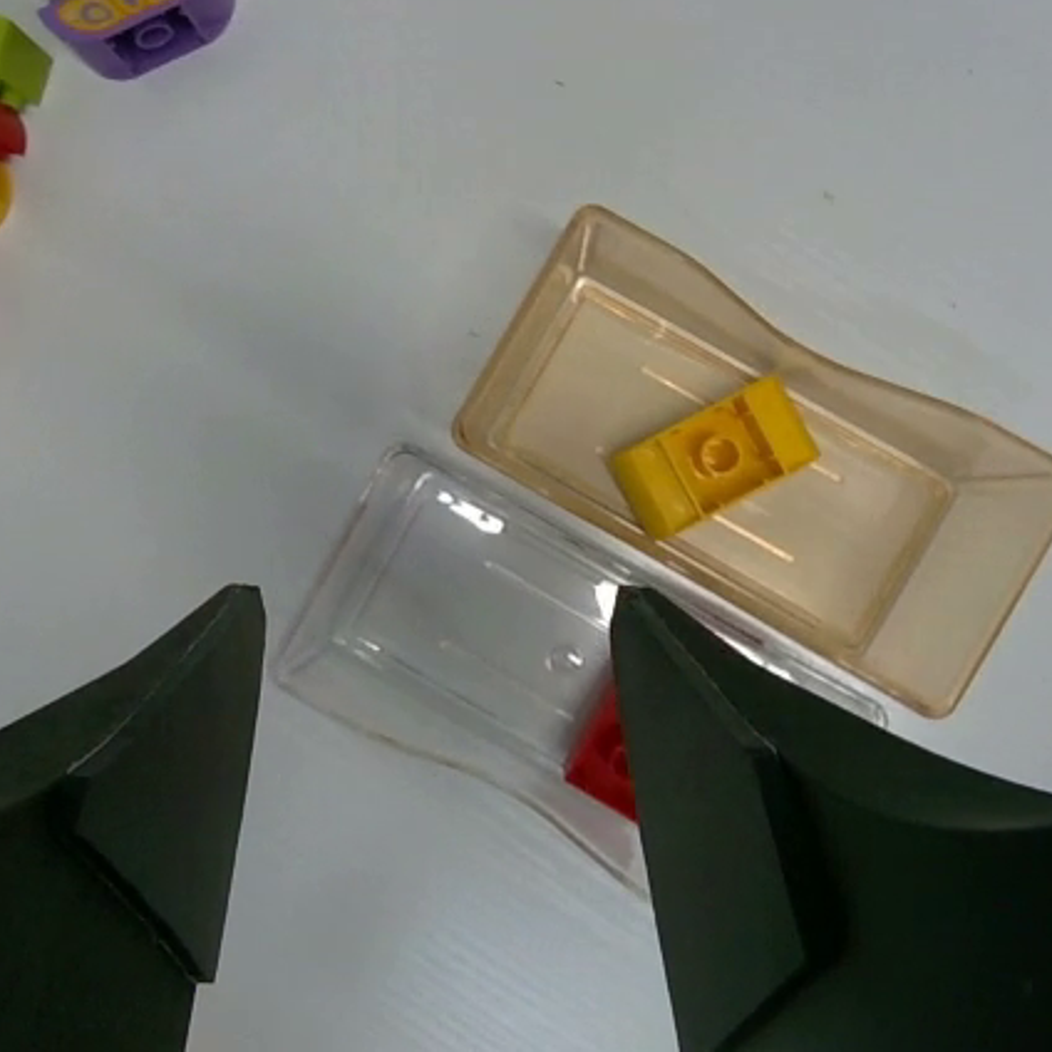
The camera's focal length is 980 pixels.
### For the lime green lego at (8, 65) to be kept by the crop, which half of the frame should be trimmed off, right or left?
right

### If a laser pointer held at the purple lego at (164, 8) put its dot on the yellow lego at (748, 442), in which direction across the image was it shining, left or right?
right

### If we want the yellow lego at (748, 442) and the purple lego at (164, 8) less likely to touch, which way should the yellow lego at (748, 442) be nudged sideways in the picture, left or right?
right

